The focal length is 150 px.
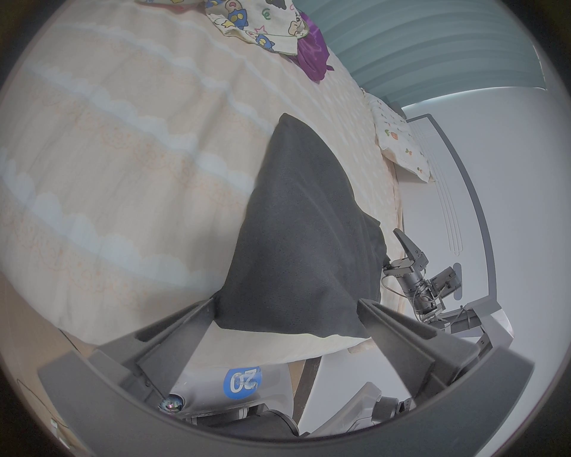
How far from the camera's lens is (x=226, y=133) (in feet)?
0.37

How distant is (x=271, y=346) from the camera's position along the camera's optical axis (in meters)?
0.12

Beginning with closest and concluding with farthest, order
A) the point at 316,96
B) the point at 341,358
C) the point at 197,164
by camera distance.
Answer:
the point at 197,164
the point at 316,96
the point at 341,358

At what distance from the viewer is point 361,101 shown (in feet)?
2.02

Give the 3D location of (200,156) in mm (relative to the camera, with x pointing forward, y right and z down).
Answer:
(96, -60, -52)

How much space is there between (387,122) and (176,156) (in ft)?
3.30

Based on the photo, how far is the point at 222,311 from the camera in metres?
0.09

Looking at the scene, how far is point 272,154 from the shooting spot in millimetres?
133

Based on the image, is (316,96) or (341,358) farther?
(341,358)

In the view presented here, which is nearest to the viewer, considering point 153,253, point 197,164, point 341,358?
point 153,253

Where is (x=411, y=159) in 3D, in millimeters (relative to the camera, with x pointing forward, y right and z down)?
(613, 650, -356)

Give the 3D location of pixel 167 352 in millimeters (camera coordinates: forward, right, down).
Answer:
(43, -48, 51)

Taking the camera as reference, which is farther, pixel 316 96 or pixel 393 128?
pixel 393 128

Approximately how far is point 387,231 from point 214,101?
56.2 centimetres

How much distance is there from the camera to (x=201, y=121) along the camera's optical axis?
0.318ft

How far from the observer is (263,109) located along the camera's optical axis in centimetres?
14.4

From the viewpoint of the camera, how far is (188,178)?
3.52 inches

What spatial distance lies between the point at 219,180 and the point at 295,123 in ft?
0.38

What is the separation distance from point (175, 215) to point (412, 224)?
36.19 inches

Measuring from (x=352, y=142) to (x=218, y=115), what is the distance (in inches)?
13.22

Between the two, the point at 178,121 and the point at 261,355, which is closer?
the point at 178,121

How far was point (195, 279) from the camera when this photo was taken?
0.284 feet

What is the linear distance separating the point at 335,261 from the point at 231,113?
0.18m
